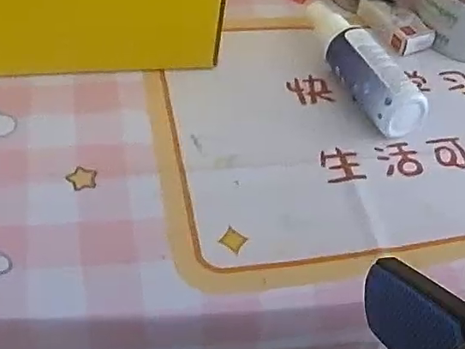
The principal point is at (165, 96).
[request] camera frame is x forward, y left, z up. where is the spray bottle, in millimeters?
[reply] (368, -125, 26)
